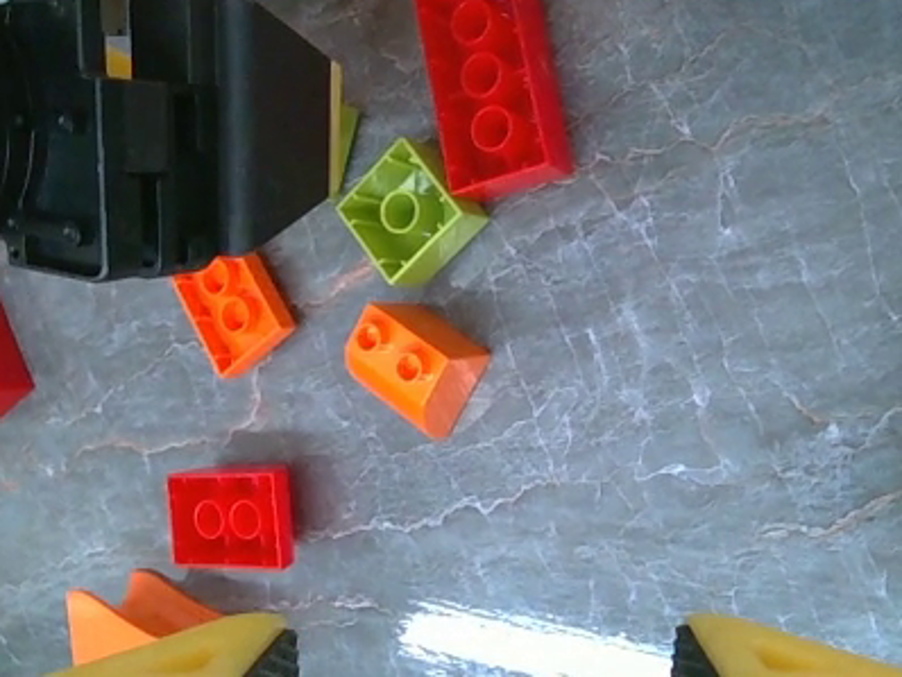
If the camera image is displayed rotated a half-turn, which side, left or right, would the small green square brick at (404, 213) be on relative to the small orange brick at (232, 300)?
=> left
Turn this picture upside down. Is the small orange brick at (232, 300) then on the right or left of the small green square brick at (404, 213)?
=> right
